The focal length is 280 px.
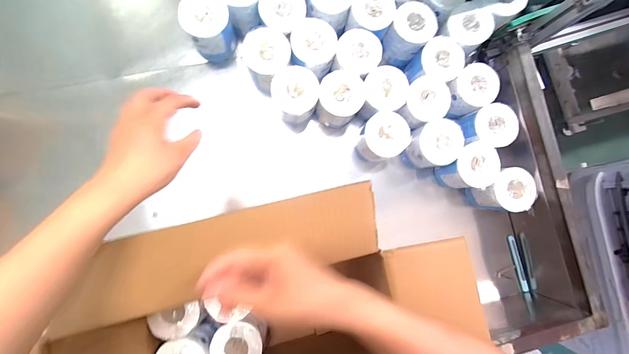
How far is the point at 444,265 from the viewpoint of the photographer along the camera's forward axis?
347mm

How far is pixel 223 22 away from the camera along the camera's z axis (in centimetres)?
59.1

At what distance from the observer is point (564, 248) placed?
596 mm

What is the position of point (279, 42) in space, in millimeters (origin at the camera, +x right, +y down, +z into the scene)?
(-74, -285, 596)

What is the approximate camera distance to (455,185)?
2.135ft

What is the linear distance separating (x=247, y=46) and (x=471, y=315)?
59.9 cm

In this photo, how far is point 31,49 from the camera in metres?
0.896

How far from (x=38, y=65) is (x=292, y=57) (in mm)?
921

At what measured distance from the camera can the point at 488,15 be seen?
61.8cm

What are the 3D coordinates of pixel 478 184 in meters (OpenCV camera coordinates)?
(0.357, 0.017, 0.614)

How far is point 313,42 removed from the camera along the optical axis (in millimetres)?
598

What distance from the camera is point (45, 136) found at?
105.5cm

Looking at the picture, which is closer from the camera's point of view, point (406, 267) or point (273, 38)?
point (406, 267)

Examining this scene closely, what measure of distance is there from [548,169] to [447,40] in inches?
13.85

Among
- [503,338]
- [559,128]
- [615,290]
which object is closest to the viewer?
[503,338]

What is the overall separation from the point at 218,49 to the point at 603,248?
1228 mm

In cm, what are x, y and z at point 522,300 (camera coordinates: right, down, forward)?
(53.1, 31.5, 71.9)

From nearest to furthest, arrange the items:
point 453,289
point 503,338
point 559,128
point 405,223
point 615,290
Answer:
point 453,289 < point 503,338 < point 405,223 < point 615,290 < point 559,128

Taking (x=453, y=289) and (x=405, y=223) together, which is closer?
(x=453, y=289)

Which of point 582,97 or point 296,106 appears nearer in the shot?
point 296,106

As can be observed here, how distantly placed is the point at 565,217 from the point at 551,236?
57 mm

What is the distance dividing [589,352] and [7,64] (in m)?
2.201

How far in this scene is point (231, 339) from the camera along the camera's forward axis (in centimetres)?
52.9
